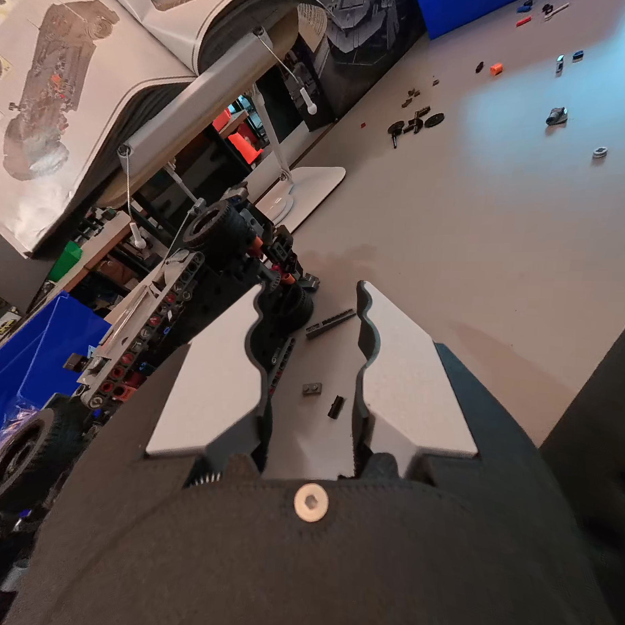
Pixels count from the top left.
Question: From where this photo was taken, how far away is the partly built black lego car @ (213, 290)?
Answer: roughly 19.1 centimeters

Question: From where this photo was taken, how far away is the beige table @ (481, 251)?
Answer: roughly 20.8 centimeters

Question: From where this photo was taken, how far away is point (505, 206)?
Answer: roughly 22.0 centimeters

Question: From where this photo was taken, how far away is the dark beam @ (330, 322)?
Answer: roughly 23.8 centimeters

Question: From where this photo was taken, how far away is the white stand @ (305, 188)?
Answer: roughly 43.3 centimeters

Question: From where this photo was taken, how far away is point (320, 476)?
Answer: roughly 17.6 centimeters

